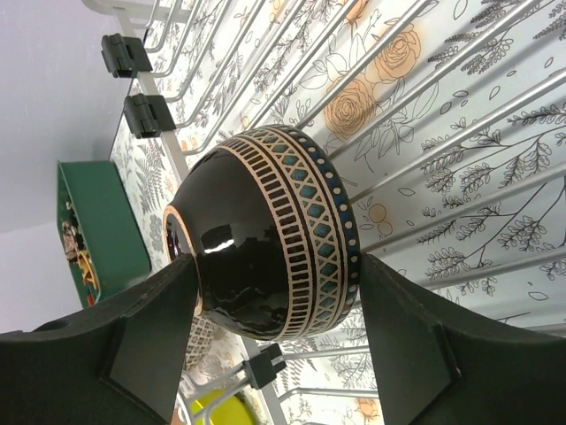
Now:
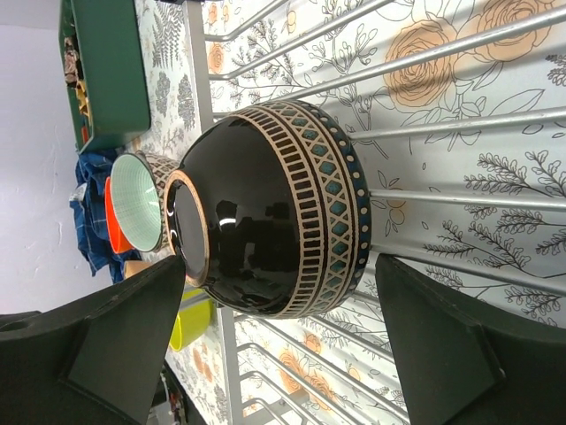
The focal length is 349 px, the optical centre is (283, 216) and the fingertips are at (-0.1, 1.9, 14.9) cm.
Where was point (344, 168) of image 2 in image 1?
[316, 171]
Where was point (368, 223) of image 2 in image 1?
[351, 219]
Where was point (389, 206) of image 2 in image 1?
[375, 223]
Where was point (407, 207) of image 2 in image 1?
[389, 215]
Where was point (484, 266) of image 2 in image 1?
[471, 229]
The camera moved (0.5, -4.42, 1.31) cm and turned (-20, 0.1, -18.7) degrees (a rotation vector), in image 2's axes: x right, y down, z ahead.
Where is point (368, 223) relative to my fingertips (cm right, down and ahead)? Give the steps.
In image 1: (351, 219)
Lens distortion: small
Corrected for the turn = (351, 219) rotated by (20, -0.1, 18.7) degrees = (369, 118)
Parallax in y = 118 - 223 = -105 px
Pixels from centre = 118 - 216 = -98 px
Depth = (focal length * move down - pixels from centre * move ahead) / parallax = (349 * (-4.42) - (-98) * 1.31) / (-105) = (-1542.58 - (-128.38)) / (-105) = -1414.2 / (-105) = 13.5 cm
Right of the camera = (x - centre x) * depth / focal length = (368 - 283) * 13.5 / 349 = 3.3 cm
Down from the camera = (y - centre y) * depth / focal length = (223 - 216) * 13.5 / 349 = 0.3 cm
From the fingertips = (right, down, depth) - fingertips = (3.3, 0.3, 13.5) - (-0.1, 1.9, 14.9) = (3.4, -1.6, -1.4) cm
Is that point where the fingertips would close? no
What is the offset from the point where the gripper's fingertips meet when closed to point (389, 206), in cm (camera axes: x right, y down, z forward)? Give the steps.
In image 1: (375, 223)
Lens distortion: small
Corrected for the turn = (375, 223) rotated by (20, -0.1, 18.7) degrees = (391, 131)
Parallax in y = 131 - 206 = -75 px
Pixels from centre = 131 - 216 = -85 px
Depth = (focal length * move down - pixels from centre * move ahead) / parallax = (349 * (-4.42) - (-85) * 1.31) / (-75) = (-1542.58 - (-111.35)) / (-75) = -1431.23 / (-75) = 19.1 cm
Right of the camera = (x - centre x) * depth / focal length = (389 - 283) * 19.1 / 349 = 5.8 cm
Down from the camera = (y - centre y) * depth / focal length = (206 - 216) * 19.1 / 349 = -0.5 cm
From the fingertips = (right, down, depth) - fingertips = (5.8, -0.5, 19.1) - (-0.1, 1.9, 14.9) = (5.9, -2.4, 4.2) cm
Is that point where the fingertips would close? no
